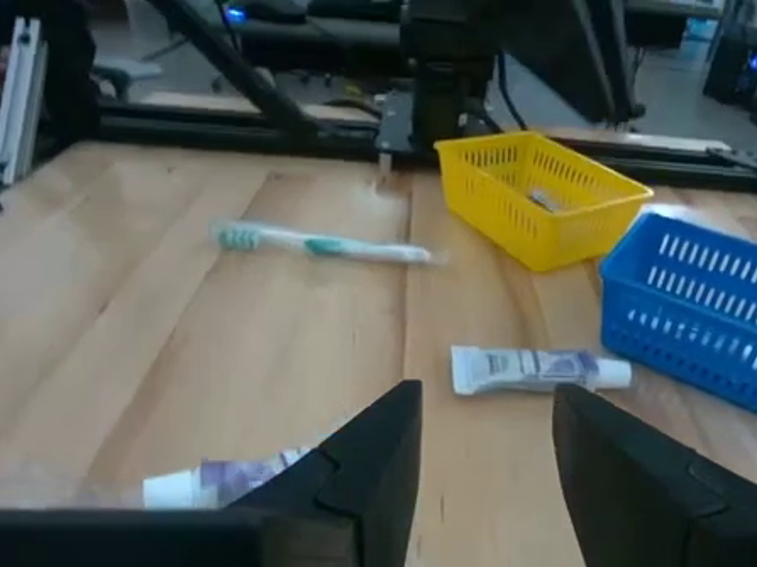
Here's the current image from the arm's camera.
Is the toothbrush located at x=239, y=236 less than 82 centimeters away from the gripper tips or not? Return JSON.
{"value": true}

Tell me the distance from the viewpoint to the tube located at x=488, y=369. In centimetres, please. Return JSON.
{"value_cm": 30.2}

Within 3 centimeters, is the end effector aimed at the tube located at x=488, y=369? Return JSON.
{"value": false}

